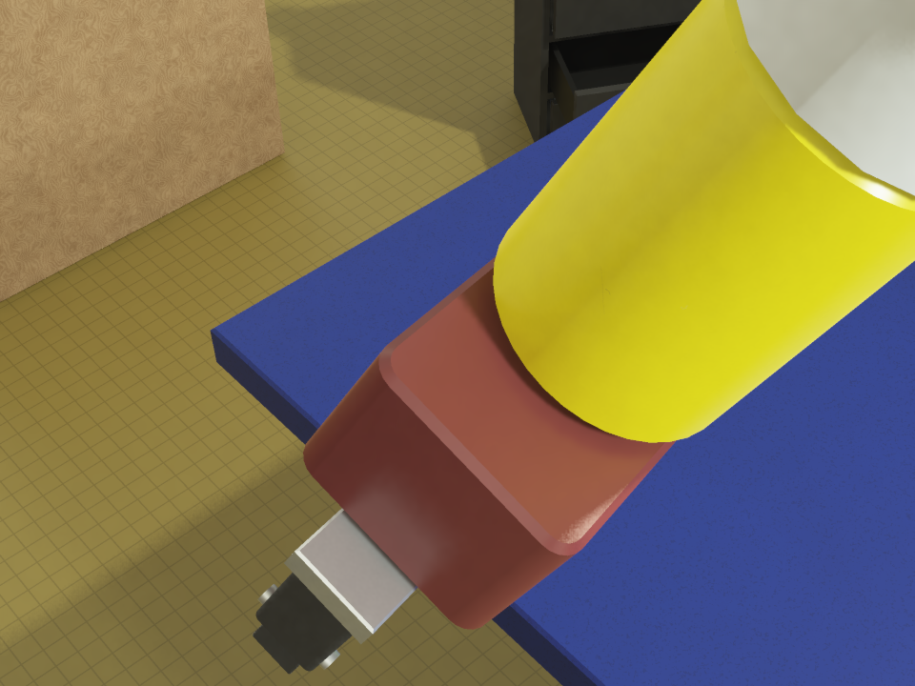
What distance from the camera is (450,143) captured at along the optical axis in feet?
6.835

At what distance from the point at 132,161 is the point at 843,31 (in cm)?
178.8

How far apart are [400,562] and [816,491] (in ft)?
1.662

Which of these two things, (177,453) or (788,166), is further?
(177,453)

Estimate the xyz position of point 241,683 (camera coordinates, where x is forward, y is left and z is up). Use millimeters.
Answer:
(1465, 220, -348)

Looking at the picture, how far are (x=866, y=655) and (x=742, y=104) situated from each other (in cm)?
51.4

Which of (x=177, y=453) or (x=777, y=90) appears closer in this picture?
(x=777, y=90)

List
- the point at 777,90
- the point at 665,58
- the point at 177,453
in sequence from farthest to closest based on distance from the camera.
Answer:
1. the point at 177,453
2. the point at 665,58
3. the point at 777,90

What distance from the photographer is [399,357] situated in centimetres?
22.7

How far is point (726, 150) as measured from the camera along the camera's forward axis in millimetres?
192

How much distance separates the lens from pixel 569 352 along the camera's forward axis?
22.7 centimetres

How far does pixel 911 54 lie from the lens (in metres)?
0.170

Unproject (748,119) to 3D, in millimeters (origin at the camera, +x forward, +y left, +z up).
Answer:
(188, -38, 29)

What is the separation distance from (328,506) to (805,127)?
1.466 metres

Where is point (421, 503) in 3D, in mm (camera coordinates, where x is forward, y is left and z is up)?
(235, 6, -26)

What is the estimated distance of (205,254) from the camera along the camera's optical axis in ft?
6.317

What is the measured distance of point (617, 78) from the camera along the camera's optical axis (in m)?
2.005

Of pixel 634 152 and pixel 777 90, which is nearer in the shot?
pixel 777 90

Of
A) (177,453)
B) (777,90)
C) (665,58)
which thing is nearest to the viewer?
(777,90)

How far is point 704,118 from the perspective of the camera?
0.637 ft

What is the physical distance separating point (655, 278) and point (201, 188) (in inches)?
72.46

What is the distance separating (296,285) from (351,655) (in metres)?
0.748

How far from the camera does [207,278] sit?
1.892 m
